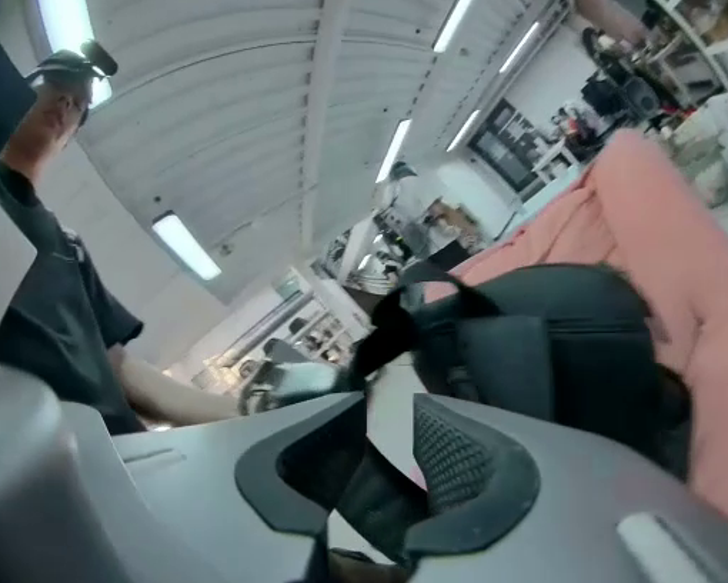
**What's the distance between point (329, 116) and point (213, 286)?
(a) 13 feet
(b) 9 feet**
b

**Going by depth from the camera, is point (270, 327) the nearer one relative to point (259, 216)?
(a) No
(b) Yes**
a

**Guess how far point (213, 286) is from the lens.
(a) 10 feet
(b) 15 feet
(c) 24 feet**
a

